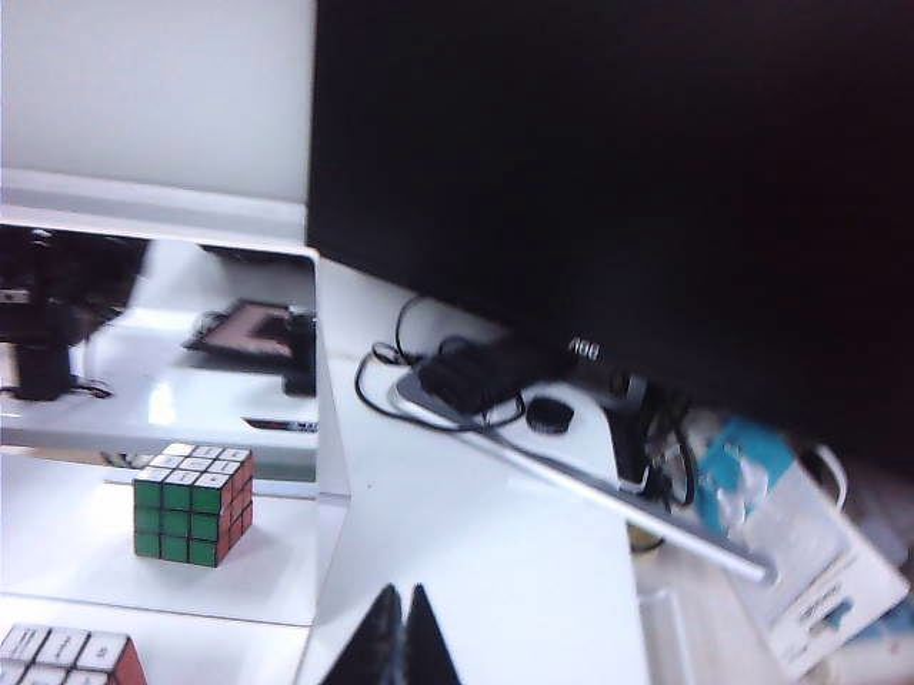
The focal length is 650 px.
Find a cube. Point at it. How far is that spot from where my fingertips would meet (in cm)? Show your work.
Where the fingertips would meet: at (404, 593), depth ≈ 9.6 cm
Cube: at (194, 491), depth ≈ 40.3 cm
Forward = object depth − fingertip depth = 40.3 − 9.6 = 30.7 cm
Right of the fingertips ≈ -15.8 cm
Down from the fingertips ≈ 5.6 cm
Distance = √(forward² + right² + down²) = √(30.7² + (-15.8)² + 5.6²) = 35.0 cm
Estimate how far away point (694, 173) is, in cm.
39.7
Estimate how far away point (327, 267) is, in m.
0.64
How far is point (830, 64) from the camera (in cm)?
33.9
